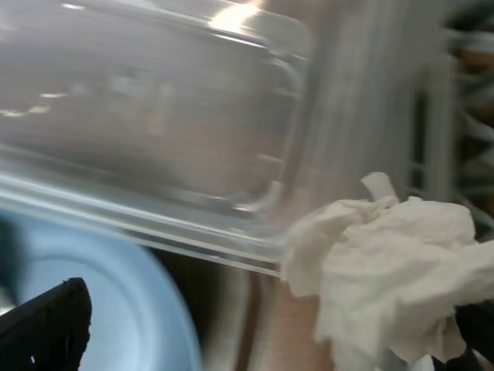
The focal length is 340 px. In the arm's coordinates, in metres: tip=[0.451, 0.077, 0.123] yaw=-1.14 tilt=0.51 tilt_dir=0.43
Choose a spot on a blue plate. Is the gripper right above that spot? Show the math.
Blue plate: at (143, 339)
Spot straight below the gripper: (248, 253)
Offset right in the picture ≈ -0.067 m
Offset up in the picture ≈ -0.055 m
Picture right, in the arm's axes = (cos(yaw), sin(yaw)) = (cos(-1.14), sin(-1.14)) = (0.418, -0.909)
Picture up, in the arm's axes = (-sin(yaw), cos(yaw)) = (0.909, 0.418)
Move = offset right × picture right + offset up × picture up = -0.067 × (0.418, -0.909) + (-0.055) × (0.909, 0.418) = (-0.078, 0.038) m
New position = tip + move = (0.451, 0.077) + (-0.078, 0.038) = (0.373, 0.115) m
Distance to move = √((-0.078)² + 0.038²) = 0.087 m
Lined up (within 0.02 m)? 0.087 ≥ 0.02, so no
